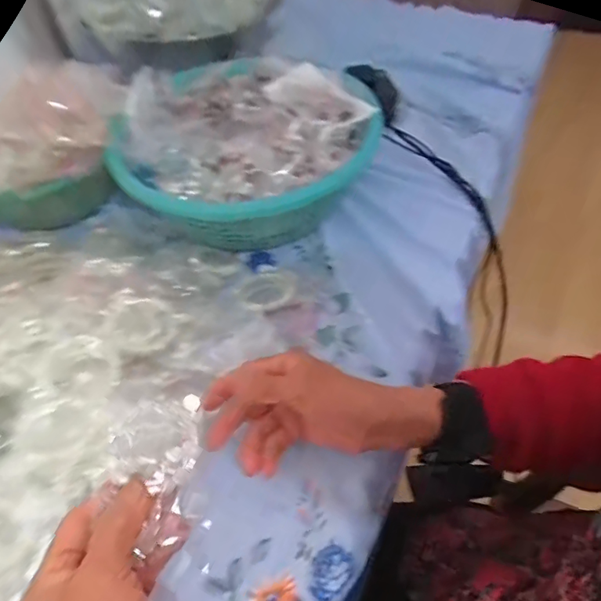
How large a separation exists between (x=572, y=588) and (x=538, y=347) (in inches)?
17.98

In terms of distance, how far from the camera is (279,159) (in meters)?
0.46

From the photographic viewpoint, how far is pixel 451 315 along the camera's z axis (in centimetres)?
46.5

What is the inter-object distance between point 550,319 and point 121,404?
0.54 metres

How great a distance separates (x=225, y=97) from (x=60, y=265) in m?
0.26

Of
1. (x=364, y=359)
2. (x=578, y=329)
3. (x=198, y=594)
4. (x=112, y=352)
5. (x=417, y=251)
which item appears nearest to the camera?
(x=198, y=594)

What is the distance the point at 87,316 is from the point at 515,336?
0.55 meters

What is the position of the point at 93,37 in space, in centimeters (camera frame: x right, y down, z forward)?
(-30.5, -38.6, 66.5)

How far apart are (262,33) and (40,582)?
2.737 feet

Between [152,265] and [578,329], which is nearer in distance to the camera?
[152,265]

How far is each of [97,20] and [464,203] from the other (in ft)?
1.93

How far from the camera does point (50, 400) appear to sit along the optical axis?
1.181 ft

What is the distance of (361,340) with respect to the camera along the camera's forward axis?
43.8 centimetres

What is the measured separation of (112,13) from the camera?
648 mm

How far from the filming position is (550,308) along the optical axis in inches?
23.10

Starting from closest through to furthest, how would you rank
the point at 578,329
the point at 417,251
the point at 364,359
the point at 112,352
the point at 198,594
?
1. the point at 198,594
2. the point at 112,352
3. the point at 364,359
4. the point at 417,251
5. the point at 578,329

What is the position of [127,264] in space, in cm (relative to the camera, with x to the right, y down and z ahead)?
(-17.4, -3.7, 45.5)

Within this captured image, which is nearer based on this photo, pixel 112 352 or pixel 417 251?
pixel 112 352

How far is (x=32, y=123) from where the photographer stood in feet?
1.55

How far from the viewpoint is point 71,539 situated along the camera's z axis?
25.4 cm

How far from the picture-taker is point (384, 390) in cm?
34.0

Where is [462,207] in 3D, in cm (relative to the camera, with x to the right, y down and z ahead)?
(19.6, -11.2, 54.9)

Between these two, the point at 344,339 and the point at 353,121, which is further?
the point at 353,121
